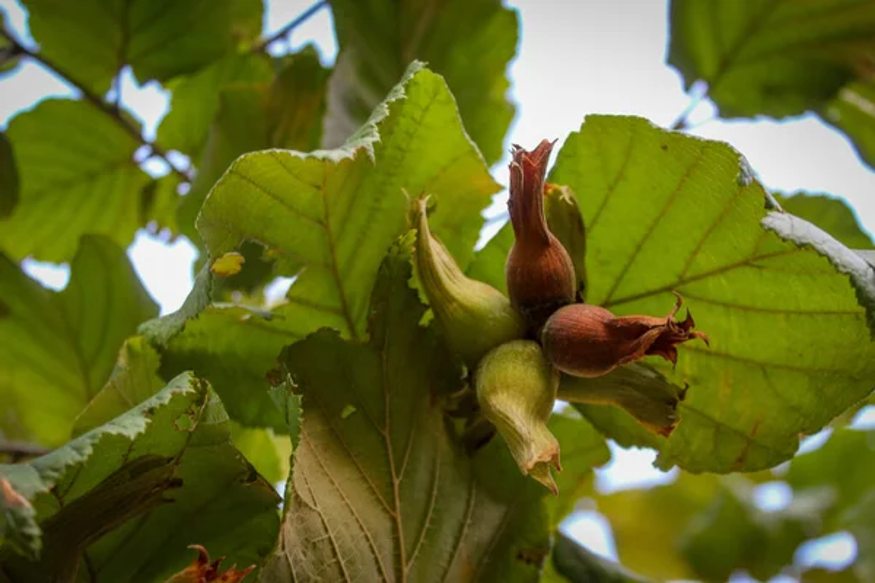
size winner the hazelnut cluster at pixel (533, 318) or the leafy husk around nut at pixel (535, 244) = The hazelnut cluster
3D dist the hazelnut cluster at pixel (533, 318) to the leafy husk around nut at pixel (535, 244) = 0.018 m
